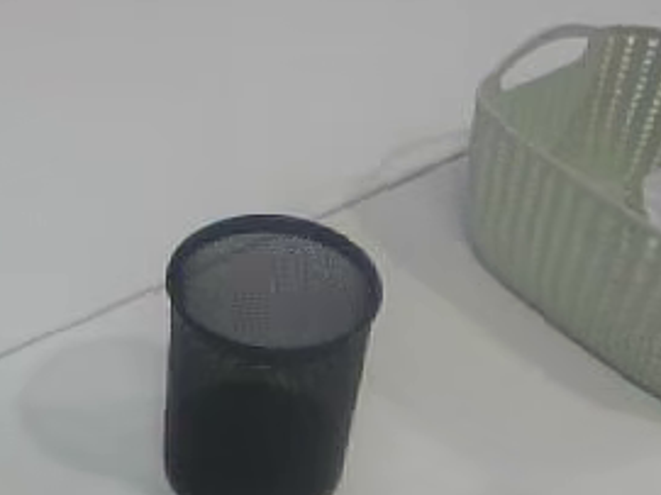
<question>What's the depth to the spot at (550,113)? Give it in centimeters.</question>
<answer>66.4 cm</answer>
<question>The spot at (501,206) is how far from the camera? Give it in centimeters.</question>
<answer>60.7 cm</answer>
<question>Is the gap between the camera and the spot at (301,335) smaller than 20 cm? Reply YES or NO.</question>
<answer>NO</answer>
<question>Tell me: the spot at (218,242) or the spot at (623,57), which is nearer the camera?</question>
<answer>the spot at (218,242)</answer>
<question>If I'm looking through this camera, how far away is the spot at (559,110)? Give it in centimeters.</question>
<answer>67.0 cm</answer>
<question>Distance, the spot at (301,335) to the spot at (218,242)? Give it in centimeters.</question>
<answer>5.1 cm</answer>
<question>Please estimate how far the spot at (550,113) lies from the spot at (623,57). Give it in centimeters.</question>
<answer>5.2 cm</answer>
